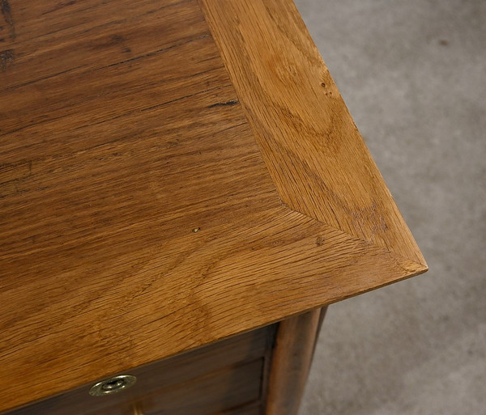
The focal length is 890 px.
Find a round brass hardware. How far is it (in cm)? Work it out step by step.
Location: (112, 385)
Edges: (89, 392), (136, 378)
Apparent size = sqrt((136 - 89)^2 + (392 - 378)^2) = 49 px
Real size ≈ 3.1 cm
Depth = focal length * real size / apparent size = 890 * 3.1 / 49 = 56.3 cm
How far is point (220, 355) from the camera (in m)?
0.613
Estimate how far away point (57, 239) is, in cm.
53.5
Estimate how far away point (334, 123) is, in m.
0.581
